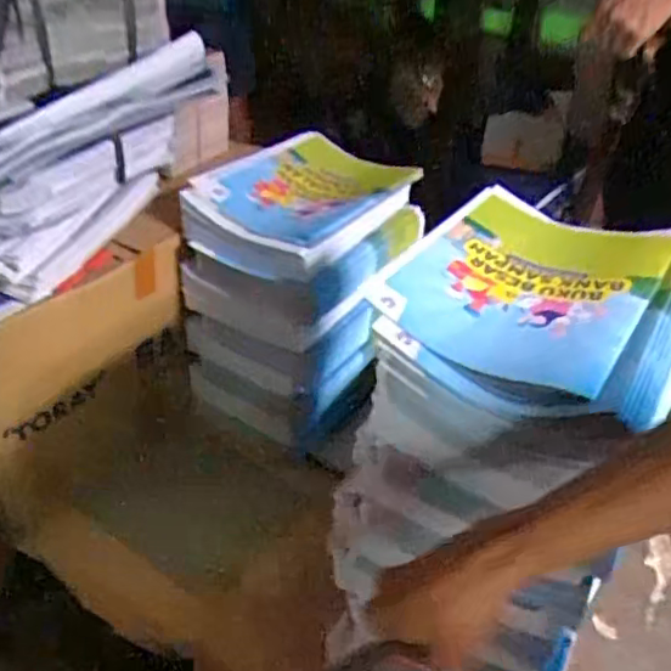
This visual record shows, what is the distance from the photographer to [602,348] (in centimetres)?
62.8

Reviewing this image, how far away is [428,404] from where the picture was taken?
0.61 m

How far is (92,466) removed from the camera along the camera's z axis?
1142 millimetres

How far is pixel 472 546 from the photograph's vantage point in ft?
1.44

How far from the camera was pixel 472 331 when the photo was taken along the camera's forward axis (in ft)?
2.16

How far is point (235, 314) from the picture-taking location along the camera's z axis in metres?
1.17

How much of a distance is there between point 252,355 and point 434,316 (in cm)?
59.1

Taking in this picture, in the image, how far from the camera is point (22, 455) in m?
1.05

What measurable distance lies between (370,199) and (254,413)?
1.382 ft

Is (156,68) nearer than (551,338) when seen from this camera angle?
No

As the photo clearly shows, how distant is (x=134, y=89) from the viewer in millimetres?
992

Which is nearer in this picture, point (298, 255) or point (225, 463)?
point (298, 255)

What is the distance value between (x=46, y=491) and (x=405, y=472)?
678 mm

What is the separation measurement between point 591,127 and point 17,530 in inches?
42.49

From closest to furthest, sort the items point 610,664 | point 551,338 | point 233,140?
point 551,338, point 610,664, point 233,140

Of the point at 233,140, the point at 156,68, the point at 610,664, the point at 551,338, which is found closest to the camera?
the point at 551,338

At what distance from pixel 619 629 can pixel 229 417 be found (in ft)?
2.48

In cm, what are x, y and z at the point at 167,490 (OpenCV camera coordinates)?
(-28.7, 26.4, 121.4)

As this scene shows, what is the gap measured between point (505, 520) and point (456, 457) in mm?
166

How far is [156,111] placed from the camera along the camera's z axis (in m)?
1.06

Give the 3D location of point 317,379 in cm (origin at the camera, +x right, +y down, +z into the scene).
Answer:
(-3.1, 7.7, 124.1)

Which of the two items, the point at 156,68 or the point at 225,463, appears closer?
the point at 156,68

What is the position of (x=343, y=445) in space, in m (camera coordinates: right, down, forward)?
(0.014, 0.204, 1.337)
